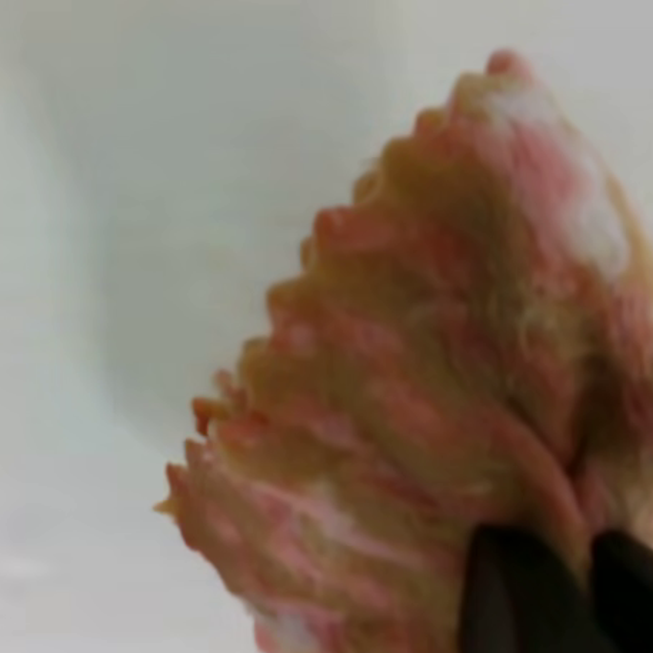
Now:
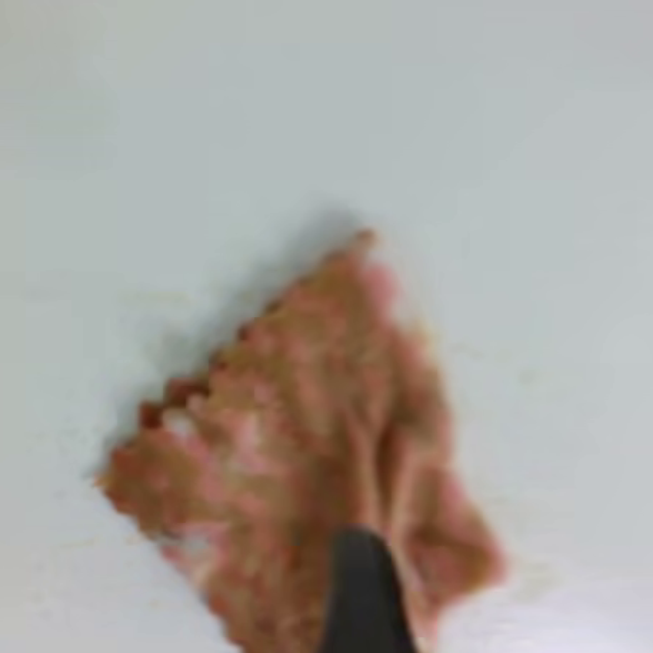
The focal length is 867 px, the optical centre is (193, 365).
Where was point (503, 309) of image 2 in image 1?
out of view
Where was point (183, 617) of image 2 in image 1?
out of view
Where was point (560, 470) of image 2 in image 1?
out of view
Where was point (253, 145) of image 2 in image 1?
out of view
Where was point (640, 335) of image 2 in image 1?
out of view
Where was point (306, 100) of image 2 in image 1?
out of view
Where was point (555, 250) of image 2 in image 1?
out of view
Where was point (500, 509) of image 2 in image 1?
out of view
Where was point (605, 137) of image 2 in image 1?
out of view
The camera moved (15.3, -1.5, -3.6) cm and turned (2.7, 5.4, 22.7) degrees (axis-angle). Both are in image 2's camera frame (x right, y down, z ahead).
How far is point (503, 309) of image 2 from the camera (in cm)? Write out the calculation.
Match in image 1: out of view, so can't triangulate
Depth by eye ≈ 24.7 cm
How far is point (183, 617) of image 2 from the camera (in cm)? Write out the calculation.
Match in image 1: out of view, so can't triangulate
Depth by eye ≈ 25.0 cm
